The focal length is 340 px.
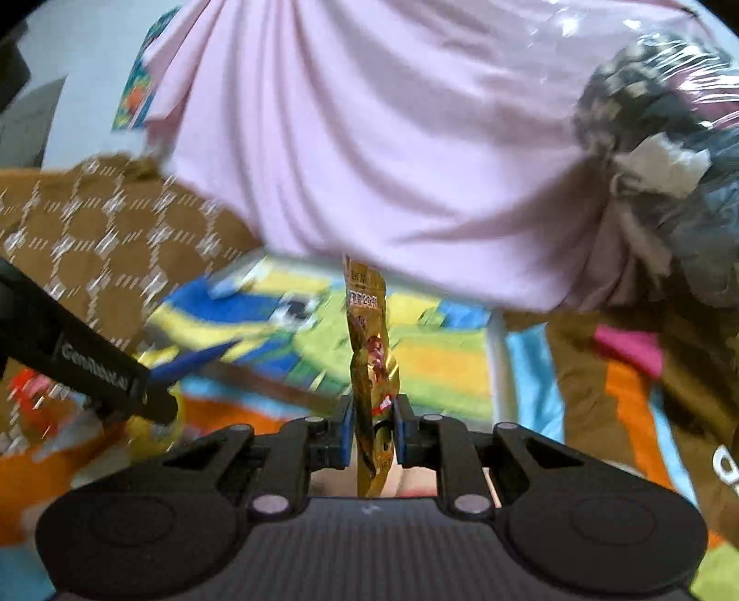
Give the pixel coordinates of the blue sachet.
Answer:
(198,358)

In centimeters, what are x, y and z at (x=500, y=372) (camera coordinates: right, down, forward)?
(13.7, 7.4, 33.8)

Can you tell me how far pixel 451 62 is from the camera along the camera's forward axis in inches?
18.98

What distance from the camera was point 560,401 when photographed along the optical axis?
275 mm

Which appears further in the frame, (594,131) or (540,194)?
(540,194)

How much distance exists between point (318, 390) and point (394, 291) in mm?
248

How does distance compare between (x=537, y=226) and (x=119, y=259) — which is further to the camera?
(x=537, y=226)

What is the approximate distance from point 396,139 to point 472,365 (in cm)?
36.3

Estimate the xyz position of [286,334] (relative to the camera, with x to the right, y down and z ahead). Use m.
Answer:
(-0.091, 0.037, 0.369)

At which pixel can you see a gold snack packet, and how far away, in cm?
(369, 342), 13.3 cm

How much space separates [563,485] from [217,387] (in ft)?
0.98

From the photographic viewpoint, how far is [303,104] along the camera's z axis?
520 millimetres

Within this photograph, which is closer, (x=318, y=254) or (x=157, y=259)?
(x=157, y=259)

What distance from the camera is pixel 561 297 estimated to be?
0.47 metres

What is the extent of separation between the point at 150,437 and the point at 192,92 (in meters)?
0.60

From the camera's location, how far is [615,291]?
1.447ft

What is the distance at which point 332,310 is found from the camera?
16.88 inches

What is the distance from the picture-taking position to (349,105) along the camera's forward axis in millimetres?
502

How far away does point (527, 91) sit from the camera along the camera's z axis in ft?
1.52
